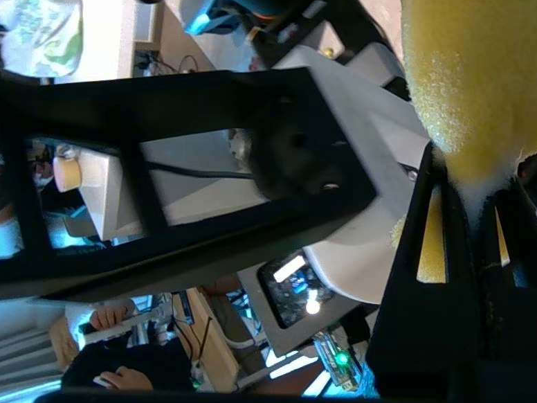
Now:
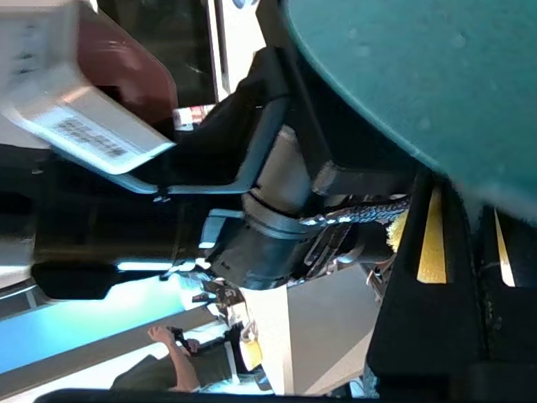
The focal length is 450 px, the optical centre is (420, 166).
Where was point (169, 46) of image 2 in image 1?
out of view
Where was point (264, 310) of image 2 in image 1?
hidden
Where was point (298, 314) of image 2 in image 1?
hidden
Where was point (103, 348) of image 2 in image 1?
out of view
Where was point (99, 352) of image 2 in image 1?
out of view
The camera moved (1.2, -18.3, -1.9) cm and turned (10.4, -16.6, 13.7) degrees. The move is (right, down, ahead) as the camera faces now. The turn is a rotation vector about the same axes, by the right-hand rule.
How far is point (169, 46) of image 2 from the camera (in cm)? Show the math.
Same point in image 1: out of view, so can't triangulate
Depth by eye ~ 114.9 cm
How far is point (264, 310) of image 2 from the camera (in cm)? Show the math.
Same point in image 1: hidden, so can't triangulate
Depth by eye ~ 152.3 cm
